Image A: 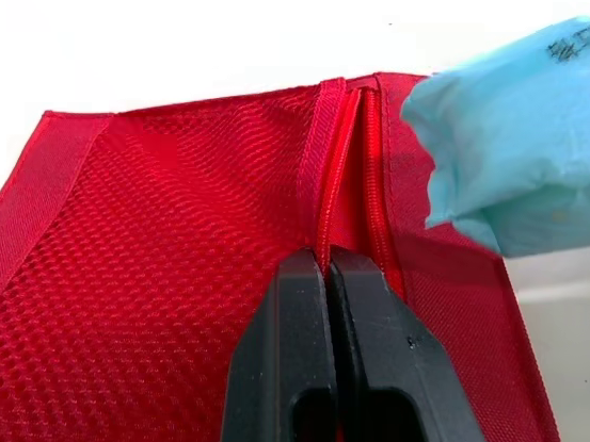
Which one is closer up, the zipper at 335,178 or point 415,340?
point 415,340
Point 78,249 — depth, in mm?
131
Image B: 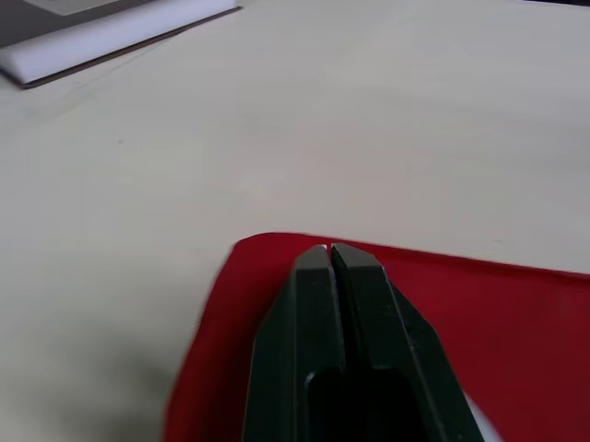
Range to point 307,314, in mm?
64
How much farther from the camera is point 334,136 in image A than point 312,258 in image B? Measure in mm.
40
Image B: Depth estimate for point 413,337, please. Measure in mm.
62
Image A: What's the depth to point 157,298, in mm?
110
